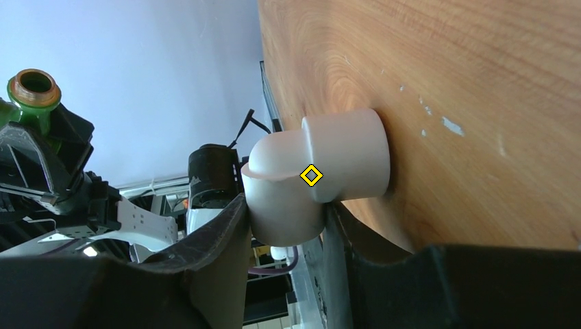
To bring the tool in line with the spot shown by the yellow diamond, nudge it right.
